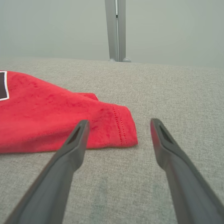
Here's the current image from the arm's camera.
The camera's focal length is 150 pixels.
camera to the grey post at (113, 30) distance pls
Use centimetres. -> 60.9 cm
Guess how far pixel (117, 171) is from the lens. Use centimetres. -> 14.9 cm
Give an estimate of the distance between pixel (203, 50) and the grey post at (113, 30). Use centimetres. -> 35.2 cm
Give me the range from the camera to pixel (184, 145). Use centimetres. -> 16.6 cm
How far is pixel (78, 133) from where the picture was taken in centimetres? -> 9.4 cm
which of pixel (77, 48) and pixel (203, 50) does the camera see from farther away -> pixel (77, 48)
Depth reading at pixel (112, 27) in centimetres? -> 60.0 cm
